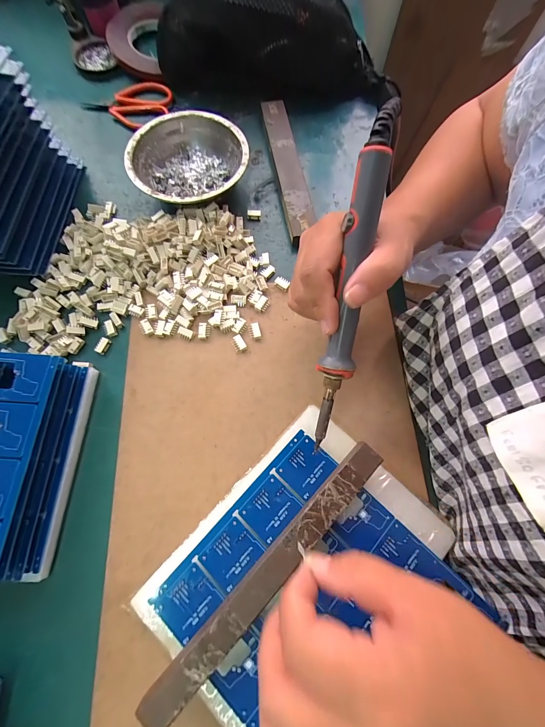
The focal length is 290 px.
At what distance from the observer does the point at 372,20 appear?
1.567 feet

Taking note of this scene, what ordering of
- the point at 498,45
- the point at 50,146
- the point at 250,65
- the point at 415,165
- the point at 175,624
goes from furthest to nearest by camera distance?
the point at 498,45 > the point at 250,65 > the point at 50,146 > the point at 415,165 > the point at 175,624

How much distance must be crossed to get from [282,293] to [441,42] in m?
0.610

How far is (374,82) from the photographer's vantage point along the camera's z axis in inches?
14.70

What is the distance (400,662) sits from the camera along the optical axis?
0.114 metres

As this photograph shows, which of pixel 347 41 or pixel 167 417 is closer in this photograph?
pixel 167 417

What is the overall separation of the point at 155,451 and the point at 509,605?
0.287 m

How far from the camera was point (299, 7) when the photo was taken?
1.004ft

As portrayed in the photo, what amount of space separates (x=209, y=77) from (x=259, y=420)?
43.4 cm

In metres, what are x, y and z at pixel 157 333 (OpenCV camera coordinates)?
(-0.113, -0.030, 0.286)

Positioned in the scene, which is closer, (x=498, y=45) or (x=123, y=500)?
(x=123, y=500)

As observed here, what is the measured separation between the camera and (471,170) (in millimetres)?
245

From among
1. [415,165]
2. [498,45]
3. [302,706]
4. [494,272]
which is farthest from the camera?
[498,45]

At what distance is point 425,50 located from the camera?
1.708 ft

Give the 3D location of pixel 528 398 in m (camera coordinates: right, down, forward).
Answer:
(0.138, 0.019, 0.156)

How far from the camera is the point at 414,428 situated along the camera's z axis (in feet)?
0.876

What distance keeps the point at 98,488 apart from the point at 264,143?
0.424m

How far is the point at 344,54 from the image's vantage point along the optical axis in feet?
1.166

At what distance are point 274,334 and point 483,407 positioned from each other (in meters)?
0.181

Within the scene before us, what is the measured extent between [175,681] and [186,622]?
28 millimetres

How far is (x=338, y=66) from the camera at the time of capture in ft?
1.197

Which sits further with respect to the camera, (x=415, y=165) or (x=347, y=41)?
(x=347, y=41)

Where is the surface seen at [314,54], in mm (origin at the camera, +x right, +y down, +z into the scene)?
(50, -374, 352)
